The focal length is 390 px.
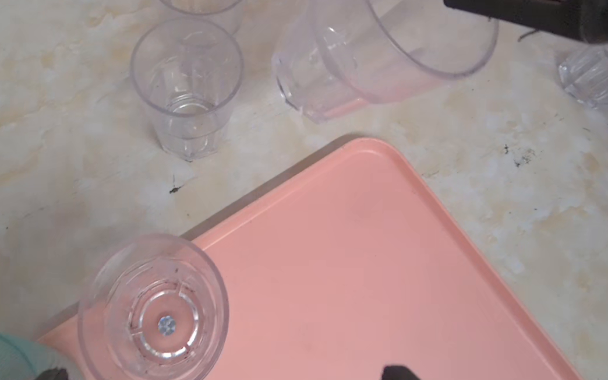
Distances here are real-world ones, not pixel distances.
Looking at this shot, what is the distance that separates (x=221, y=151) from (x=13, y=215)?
0.186m

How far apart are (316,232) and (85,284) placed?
7.59 inches

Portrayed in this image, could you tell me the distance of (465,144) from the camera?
1.346ft

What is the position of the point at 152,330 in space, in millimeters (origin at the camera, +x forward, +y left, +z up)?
(283, 114, -99)

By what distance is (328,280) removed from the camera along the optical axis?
0.331m

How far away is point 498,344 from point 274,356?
0.571 ft

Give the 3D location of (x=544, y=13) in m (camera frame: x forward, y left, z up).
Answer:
(0.176, -0.093, 0.066)

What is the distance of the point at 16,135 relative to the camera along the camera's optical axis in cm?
30.7

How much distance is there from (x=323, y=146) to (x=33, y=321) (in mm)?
280

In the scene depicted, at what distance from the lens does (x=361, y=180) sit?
368 millimetres

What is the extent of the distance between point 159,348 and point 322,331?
125 millimetres

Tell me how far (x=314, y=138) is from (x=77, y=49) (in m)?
0.251

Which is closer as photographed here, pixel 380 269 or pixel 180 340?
pixel 180 340

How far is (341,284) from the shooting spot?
0.333 metres

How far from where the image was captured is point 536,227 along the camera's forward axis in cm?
39.5

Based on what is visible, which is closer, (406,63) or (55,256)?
(406,63)

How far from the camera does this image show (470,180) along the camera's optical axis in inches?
15.64

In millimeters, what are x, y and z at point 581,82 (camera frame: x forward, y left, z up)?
(446, -264, 100)

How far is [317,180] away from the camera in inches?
14.12

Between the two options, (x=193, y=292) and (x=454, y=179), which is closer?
(x=193, y=292)

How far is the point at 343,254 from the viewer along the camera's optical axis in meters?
0.341

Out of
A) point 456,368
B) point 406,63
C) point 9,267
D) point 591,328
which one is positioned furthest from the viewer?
point 591,328

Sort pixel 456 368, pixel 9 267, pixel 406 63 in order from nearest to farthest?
pixel 406 63 < pixel 9 267 < pixel 456 368
